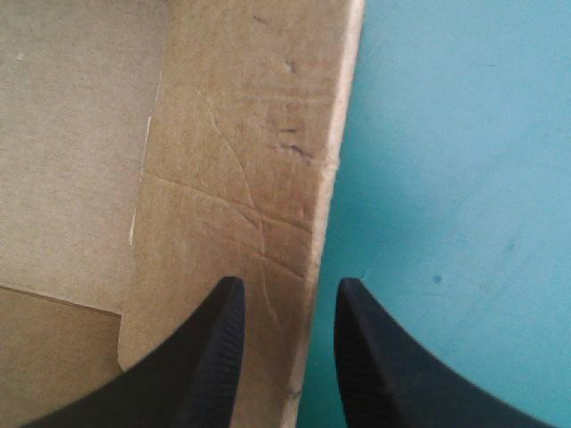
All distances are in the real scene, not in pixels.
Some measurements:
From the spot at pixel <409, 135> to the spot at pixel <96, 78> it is 0.17 m.
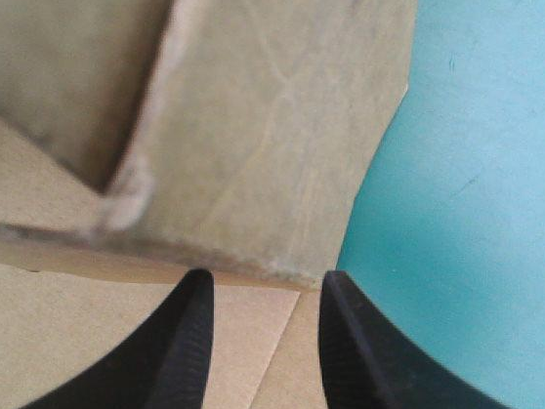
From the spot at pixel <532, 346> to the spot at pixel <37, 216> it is 0.26 m.
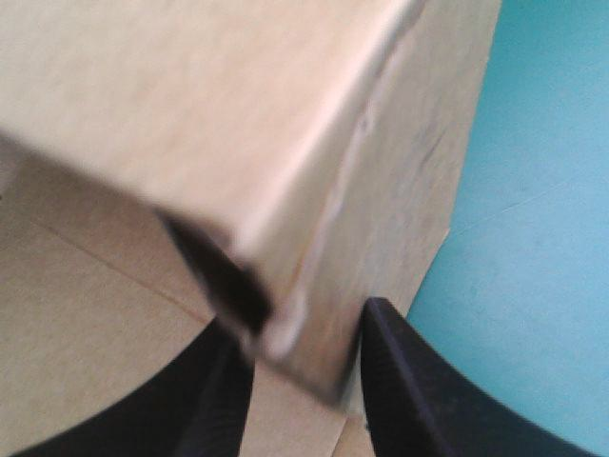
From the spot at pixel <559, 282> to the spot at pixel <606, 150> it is 0.07 m.
